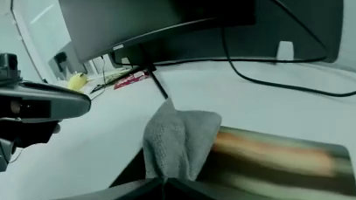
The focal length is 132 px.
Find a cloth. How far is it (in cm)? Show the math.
Position in the image: (179, 138)
Edges: (144, 134), (208, 154)
Size in pixels = √((208 - 144)² + (154 - 134)²) = 67 px
Actual size ≈ 7.4 cm
Distance = focal length × actual size / size in pixels = 132 × 7.4 / 67 = 14.6 cm
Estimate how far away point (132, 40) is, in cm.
27.9
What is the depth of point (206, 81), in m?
0.276
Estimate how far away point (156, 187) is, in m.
0.094
